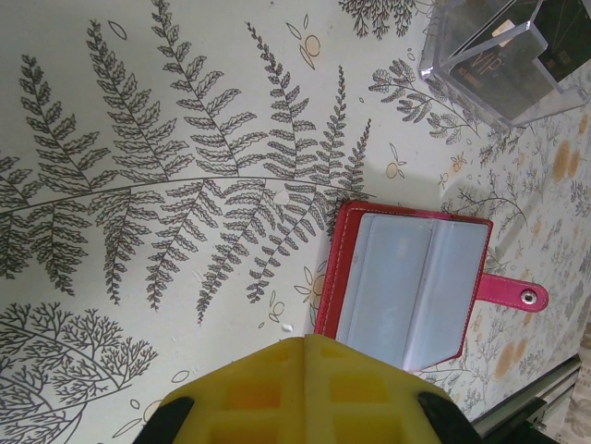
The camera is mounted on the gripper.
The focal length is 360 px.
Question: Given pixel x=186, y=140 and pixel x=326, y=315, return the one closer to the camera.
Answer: Pixel x=186, y=140

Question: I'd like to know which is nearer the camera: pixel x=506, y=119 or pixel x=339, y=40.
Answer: Pixel x=339, y=40

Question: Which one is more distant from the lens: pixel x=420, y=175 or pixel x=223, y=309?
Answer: Pixel x=420, y=175

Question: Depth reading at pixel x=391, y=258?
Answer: 7.1 inches

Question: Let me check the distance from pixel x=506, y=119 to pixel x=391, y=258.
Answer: 4.9 inches

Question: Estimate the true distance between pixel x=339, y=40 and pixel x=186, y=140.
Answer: 2.9 inches

